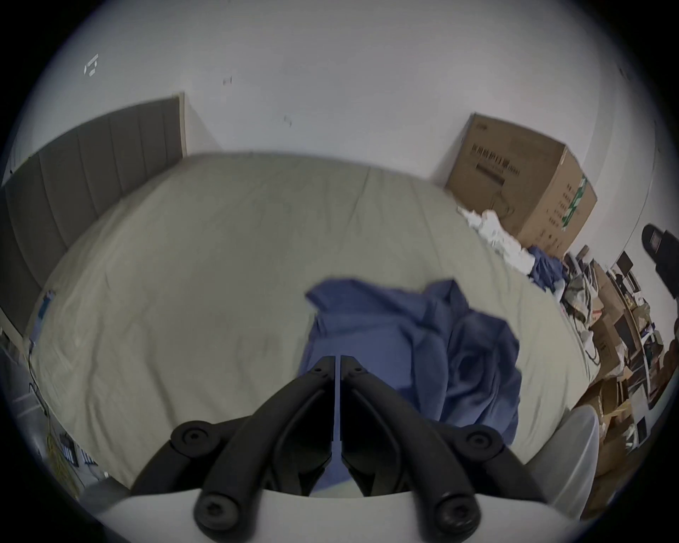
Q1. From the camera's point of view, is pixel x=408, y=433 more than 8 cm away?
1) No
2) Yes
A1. 1) No

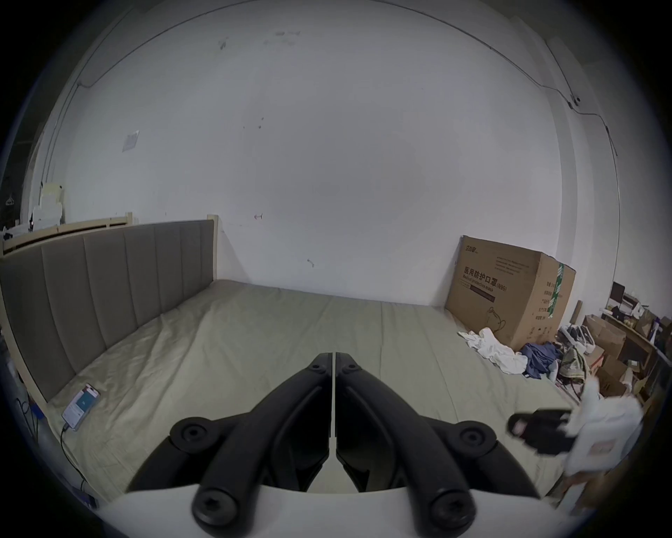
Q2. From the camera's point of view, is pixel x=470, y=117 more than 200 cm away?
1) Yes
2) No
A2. 2) No

